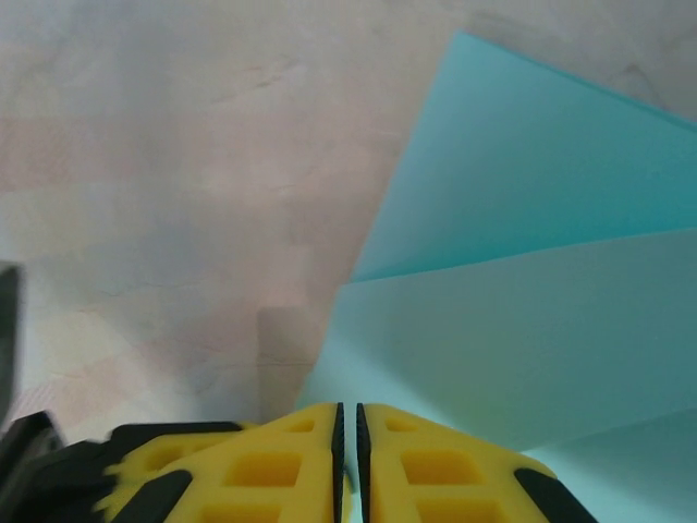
Point (157, 405) or point (242, 104), farther from camera?
Options: point (242, 104) | point (157, 405)

point (157, 405)

At what distance from the camera does point (420, 341) appear?
Options: 0.325 meters | 0.588 meters | 0.180 meters | 0.100 meters

0.100 meters

Along the viewing direction, how far away is point (127, 330)?
Options: 2.015 meters | 0.443 meters | 0.208 meters | 0.945 meters

0.208 meters

Report the point-to-point distance between point (249, 26) and point (301, 114).

0.027 meters

What is the depth value of point (621, 209)?
Options: 0.071 meters | 0.040 meters | 0.124 meters

0.071 meters

What's the distance from my viewpoint to point (249, 26)?
Options: 0.176 meters | 0.068 meters | 0.110 meters | 0.282 meters

0.110 meters

In this picture, how far from the camera is point (301, 114)?
Options: 0.187 meters | 0.107 meters | 0.325 meters

0.107 meters

For the log: distance between point (127, 330) and point (157, 405)?
Options: 0.104 meters | 0.025 meters | 0.040 meters | 0.064 meters

0.040 meters

